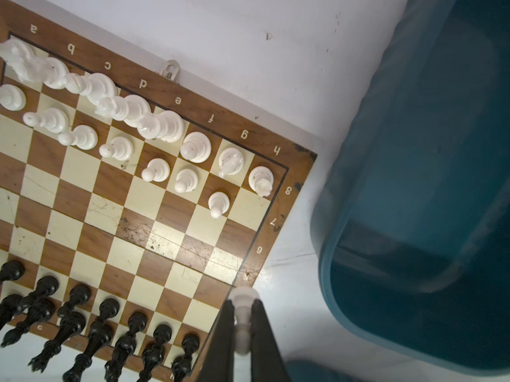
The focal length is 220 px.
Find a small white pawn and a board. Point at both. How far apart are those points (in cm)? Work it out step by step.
Small white pawn: pixel (120, 148), depth ≈ 15.2 cm
Board: pixel (63, 208), depth ≈ 17.2 cm
Offset across the image ≈ 6.9 cm
Depth offset = 17.2 - 15.2 = 2.0 cm
Distance = √(offset across the image² + depth offset²) = √(6.9² + 2.0²) = 7.2 cm
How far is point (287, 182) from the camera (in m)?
0.164
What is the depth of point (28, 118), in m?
0.134
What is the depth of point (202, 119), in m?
0.156
